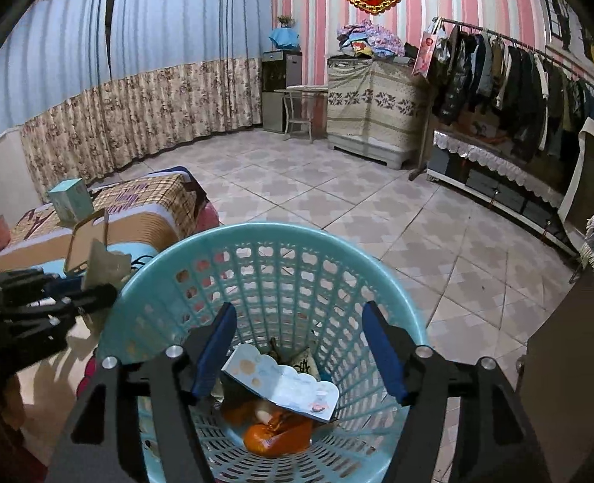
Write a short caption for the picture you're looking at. Looking into a blue plastic basket in a bedroom
Between the orange bag near (278,433) and pixel (132,327), which is further from where the shot was taken? The orange bag near (278,433)
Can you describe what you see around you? I'm in a tiled room with pink striped wallpaper, long curtains on the left and a rack of dark clothes on the right. A bed or low couch with a patterned cover is on the left. Right in front of me is a light blue plastic basket with some litter at the bottom, including something orange and a pale blue piece of card.
dist the pale blue printed card near (286,386) to the orange bag near (278,433)? 2.7 in
Less than 4 in between the lens and the pale blue printed card near (286,386)? Answer yes or no. No
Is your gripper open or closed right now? Open
